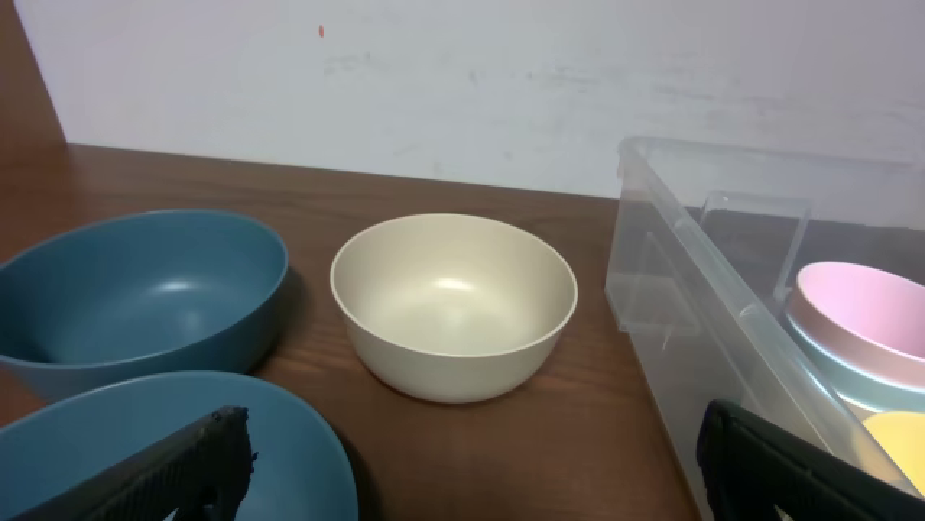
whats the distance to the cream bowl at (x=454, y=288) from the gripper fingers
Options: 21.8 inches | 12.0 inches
12.0 inches
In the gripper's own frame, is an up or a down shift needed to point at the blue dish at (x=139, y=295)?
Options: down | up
down
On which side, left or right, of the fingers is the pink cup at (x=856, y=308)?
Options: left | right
right
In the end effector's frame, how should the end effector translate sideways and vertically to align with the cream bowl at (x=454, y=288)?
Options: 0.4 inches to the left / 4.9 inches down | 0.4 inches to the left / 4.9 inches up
0.4 inches to the left / 4.9 inches down
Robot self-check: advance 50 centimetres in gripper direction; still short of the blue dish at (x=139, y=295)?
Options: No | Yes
No
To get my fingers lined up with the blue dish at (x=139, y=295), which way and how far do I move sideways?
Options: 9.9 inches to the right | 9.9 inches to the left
9.9 inches to the left
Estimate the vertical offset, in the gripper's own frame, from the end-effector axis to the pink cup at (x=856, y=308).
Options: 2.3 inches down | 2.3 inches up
2.3 inches down
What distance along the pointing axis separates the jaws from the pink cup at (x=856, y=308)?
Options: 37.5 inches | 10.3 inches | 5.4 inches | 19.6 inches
5.4 inches
